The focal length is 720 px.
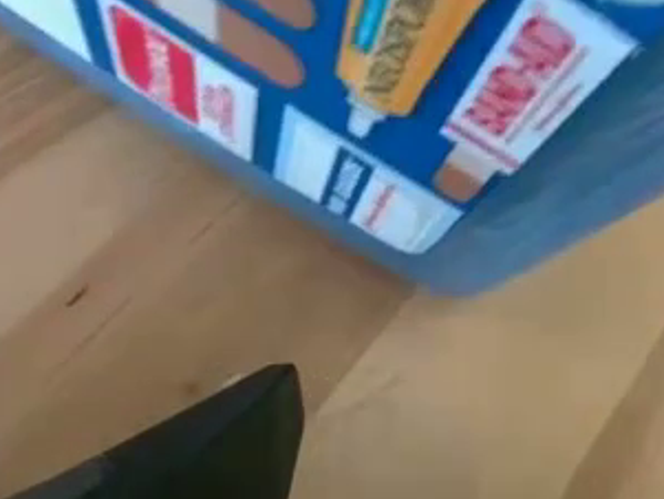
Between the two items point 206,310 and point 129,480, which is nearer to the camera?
point 129,480

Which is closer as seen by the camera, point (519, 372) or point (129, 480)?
point (129, 480)

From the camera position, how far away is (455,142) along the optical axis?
7.9 centimetres

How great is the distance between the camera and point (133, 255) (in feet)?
0.41

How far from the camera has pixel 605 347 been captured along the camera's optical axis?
0.428ft

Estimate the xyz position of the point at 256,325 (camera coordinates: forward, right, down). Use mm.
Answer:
(124, -12, 13)

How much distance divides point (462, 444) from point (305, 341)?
0.03m

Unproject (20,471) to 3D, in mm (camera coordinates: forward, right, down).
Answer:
(114, -45, 33)

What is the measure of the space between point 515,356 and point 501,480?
22 mm

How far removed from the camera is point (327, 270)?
128 mm

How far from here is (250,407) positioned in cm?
9.2

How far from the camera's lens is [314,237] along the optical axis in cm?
12.9

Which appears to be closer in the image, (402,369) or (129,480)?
(129,480)

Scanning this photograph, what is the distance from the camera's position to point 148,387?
4.69 inches

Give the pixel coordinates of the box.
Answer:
(424, 47)

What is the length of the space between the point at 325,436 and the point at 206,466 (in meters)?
0.04

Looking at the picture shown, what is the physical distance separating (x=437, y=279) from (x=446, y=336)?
0.01m

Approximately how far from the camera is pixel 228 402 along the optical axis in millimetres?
94
